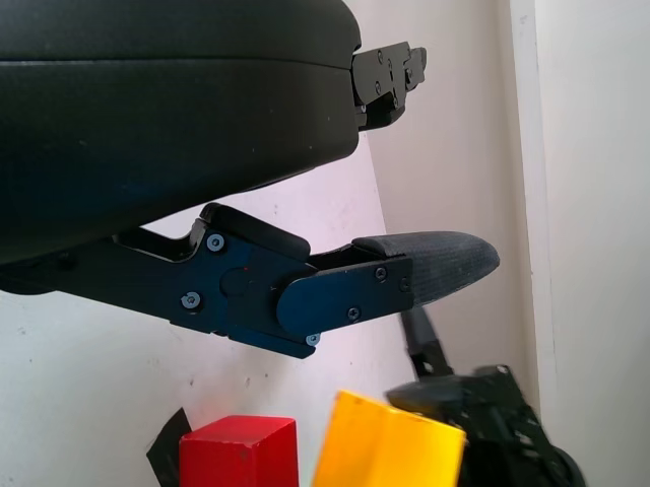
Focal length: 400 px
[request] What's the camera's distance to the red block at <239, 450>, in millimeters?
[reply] Its depth is about 122 mm.
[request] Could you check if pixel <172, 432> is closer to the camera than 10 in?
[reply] yes
